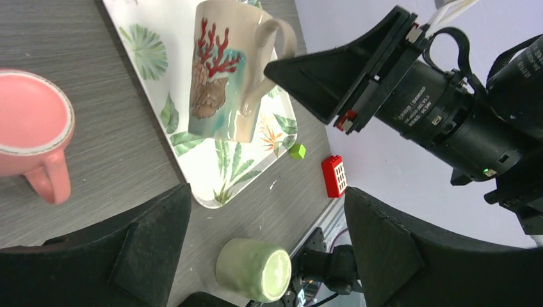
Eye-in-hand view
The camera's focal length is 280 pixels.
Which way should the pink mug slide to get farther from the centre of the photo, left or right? left
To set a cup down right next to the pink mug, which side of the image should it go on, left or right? left
